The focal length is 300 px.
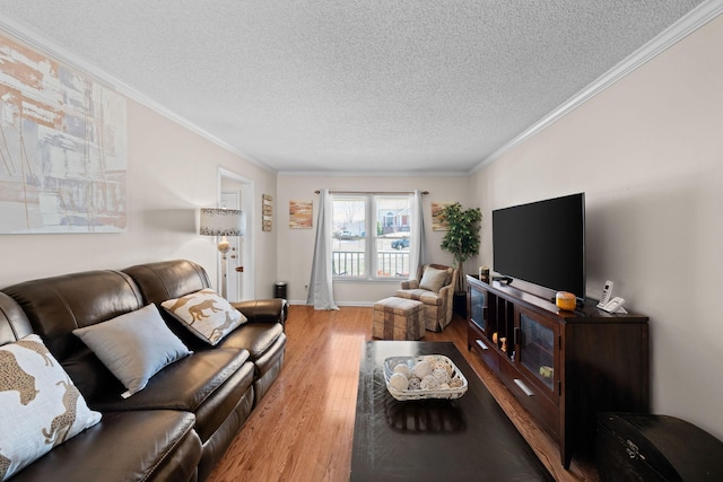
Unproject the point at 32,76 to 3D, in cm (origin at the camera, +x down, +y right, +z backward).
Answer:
(-93, -186, -171)

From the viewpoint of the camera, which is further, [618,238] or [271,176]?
[271,176]

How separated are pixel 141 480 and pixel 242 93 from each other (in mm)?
2400

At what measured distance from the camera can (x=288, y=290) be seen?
549 cm

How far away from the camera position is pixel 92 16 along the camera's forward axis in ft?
5.07

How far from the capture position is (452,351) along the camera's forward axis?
218 centimetres

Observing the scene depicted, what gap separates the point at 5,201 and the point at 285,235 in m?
3.90

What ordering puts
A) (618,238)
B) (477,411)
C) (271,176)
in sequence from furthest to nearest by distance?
(271,176) → (618,238) → (477,411)

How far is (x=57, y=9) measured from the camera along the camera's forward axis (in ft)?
4.91

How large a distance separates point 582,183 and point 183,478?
3.07 meters

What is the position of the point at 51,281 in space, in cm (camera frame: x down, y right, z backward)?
(22, -169, -165)

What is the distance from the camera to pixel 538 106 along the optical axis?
2590 millimetres

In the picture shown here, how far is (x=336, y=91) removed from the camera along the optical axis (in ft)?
7.68

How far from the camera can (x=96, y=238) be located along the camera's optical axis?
83.3 inches

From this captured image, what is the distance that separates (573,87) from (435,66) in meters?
1.12

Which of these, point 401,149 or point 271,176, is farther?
point 271,176

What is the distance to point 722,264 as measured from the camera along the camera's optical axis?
1.40 meters

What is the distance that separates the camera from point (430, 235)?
5355 millimetres

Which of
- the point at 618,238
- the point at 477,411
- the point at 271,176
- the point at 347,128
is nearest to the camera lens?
the point at 477,411

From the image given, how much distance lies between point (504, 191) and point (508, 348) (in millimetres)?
2124

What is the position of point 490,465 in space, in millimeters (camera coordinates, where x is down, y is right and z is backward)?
(839, 483, -1131)

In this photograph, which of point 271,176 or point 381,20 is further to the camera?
point 271,176

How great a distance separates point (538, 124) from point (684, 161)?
153 centimetres
